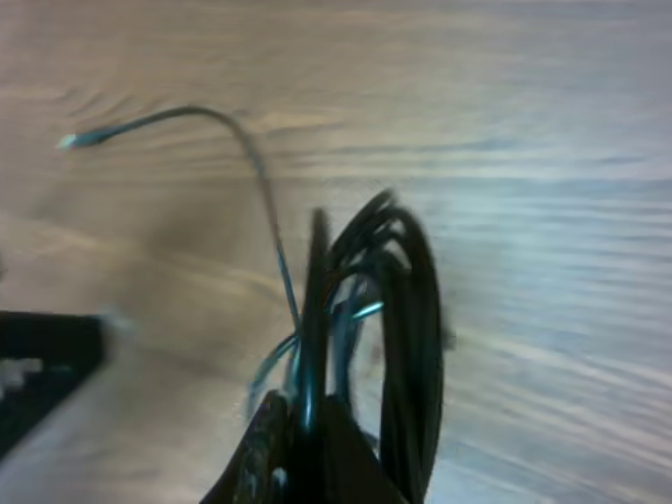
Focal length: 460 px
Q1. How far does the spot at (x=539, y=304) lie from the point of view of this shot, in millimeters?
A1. ~278 mm

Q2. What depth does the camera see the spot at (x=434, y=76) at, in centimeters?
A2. ~30.7 cm

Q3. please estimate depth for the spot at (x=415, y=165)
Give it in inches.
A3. ~12.0 in

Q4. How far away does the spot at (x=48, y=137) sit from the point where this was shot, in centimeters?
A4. ~38.9 cm

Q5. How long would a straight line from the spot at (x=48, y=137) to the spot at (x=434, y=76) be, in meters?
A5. ~0.332 m

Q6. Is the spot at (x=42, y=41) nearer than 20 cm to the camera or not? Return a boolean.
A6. false

